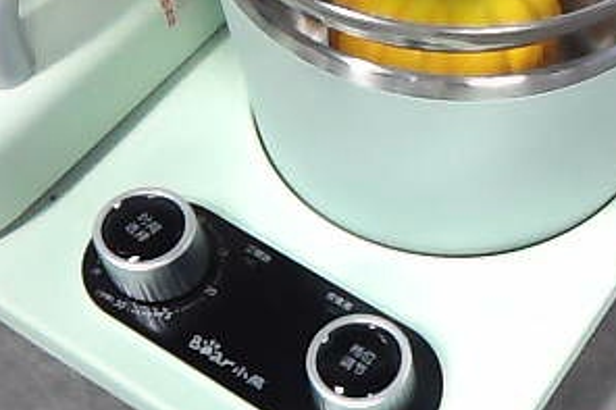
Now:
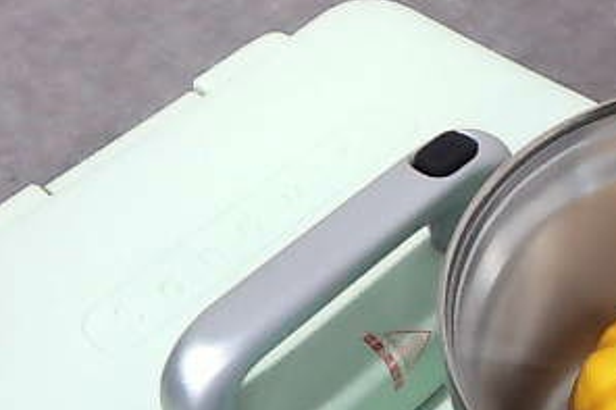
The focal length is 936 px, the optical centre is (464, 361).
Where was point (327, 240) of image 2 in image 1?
out of view
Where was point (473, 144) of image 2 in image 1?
out of view
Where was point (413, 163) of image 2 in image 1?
out of view
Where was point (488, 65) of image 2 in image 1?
out of view
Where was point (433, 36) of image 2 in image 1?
out of view
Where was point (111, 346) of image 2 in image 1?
out of view
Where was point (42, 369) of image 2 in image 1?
out of view
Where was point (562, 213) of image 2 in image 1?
out of view
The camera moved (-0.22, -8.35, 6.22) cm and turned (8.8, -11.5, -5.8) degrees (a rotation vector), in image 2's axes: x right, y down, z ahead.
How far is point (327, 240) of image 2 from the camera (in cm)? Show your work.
In image 1: out of view, so can't triangulate
Depth by eye ≈ 28.4 cm
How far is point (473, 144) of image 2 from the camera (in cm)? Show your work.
In image 1: out of view, so can't triangulate
Depth by eye ≈ 30.2 cm
